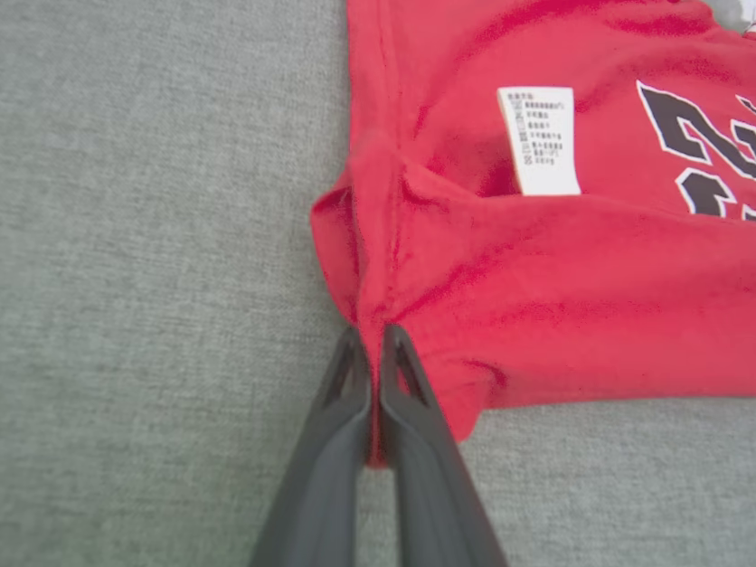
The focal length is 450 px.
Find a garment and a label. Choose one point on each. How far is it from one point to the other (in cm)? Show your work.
Garment: pixel (624, 286), depth ≈ 14.4 cm
Label: pixel (539, 140), depth ≈ 13.9 cm
Offset in the image plane ≈ 5.4 cm
Depth offset = 14.4 − 13.9 = 0.5 cm
Total distance = √(offset in the image plane² + depth offset²) = √(5.4² + 0.5²) = 5.4 cm
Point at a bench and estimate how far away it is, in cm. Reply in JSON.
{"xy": [35, 313], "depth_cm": 9.8}
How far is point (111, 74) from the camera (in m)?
0.128
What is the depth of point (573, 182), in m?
0.141
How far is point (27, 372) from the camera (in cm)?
9.3
